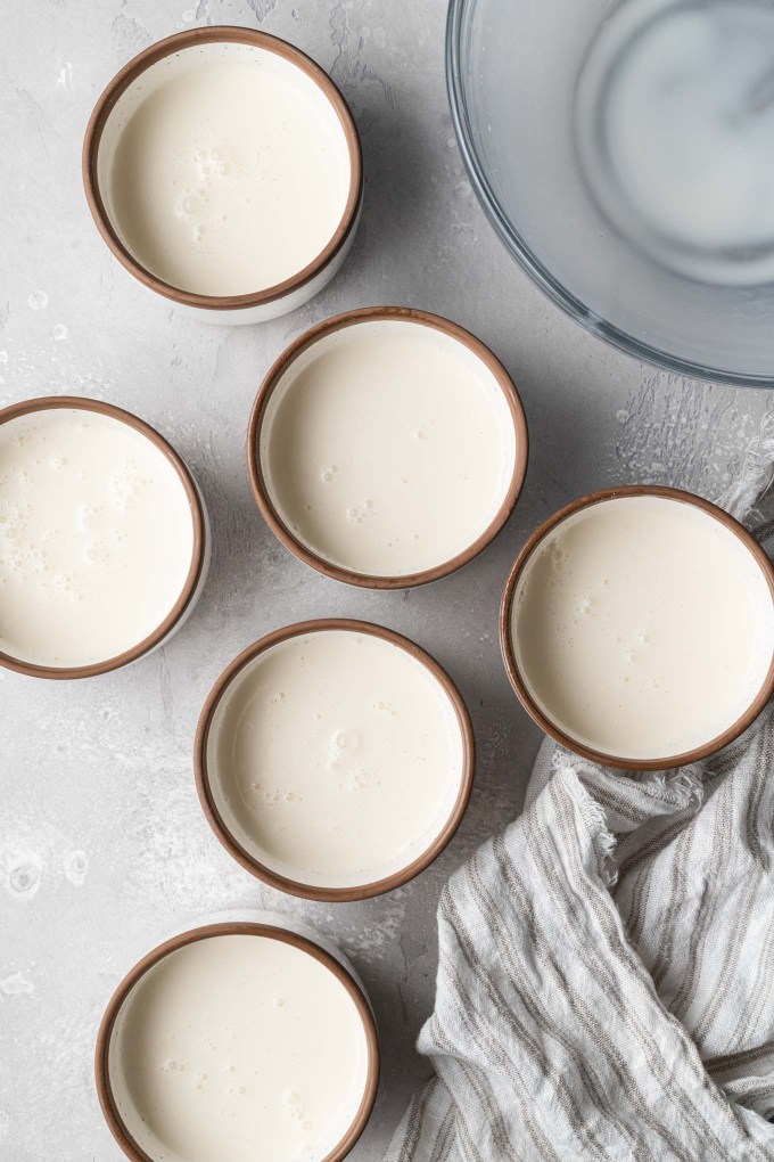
From this vantage point, how far off is the panna cotta mixture @ (335, 758)?
A: 227.1 cm
B: 106.8 cm
C: 50.3 cm
C

Camera-to-copper rimmed ramekin @ (258, 297) range?
A: 48.4 cm
B: 138.1 cm
C: 233.2 cm
D: 81.7 cm
A

How far is the panna cotta mixture @ (335, 758) to the copper rimmed ramekin @ (258, 297)?
A: 14.6 cm
B: 43.6 cm
C: 25.2 cm
A

What's the depth to point (336, 886)?
A: 49.6 cm
B: 101.8 cm
A

